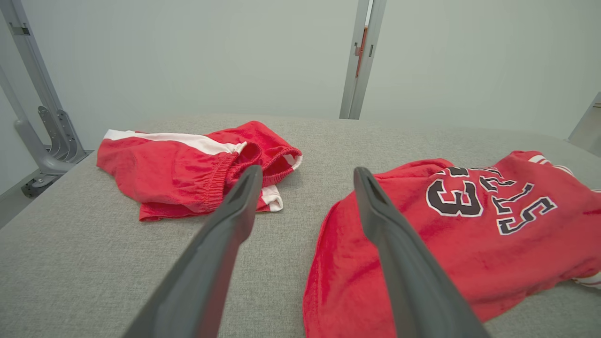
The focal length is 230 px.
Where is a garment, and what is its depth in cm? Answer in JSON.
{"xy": [176, 170], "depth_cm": 25.5}
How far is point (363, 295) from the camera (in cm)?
18.6
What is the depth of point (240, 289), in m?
0.191
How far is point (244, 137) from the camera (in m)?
0.335
